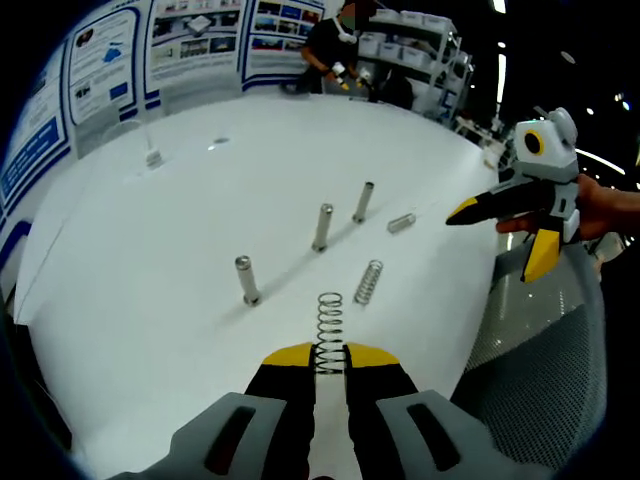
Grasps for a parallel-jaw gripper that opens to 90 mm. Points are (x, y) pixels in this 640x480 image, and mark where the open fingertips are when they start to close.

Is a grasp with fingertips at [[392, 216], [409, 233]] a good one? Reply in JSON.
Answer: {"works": true}

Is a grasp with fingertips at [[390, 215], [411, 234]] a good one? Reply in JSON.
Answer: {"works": true}

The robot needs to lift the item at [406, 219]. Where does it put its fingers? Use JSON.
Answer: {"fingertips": [[393, 217], [408, 232]]}

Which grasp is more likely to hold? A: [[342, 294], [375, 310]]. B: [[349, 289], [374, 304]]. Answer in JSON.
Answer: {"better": "B", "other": "slips"}

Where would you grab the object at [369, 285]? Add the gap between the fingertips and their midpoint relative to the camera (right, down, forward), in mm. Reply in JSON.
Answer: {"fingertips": [[352, 274], [385, 289]], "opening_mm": 39, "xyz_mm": [48, 39, 218]}

